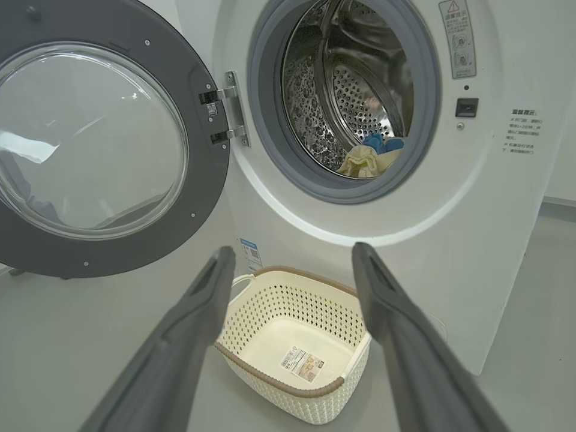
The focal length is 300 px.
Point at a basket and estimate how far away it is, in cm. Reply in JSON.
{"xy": [271, 312], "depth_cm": 66.8}
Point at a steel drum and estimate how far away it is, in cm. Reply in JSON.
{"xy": [355, 90], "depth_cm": 68.4}
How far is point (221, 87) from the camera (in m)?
0.536
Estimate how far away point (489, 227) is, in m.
0.355
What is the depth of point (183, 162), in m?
0.513
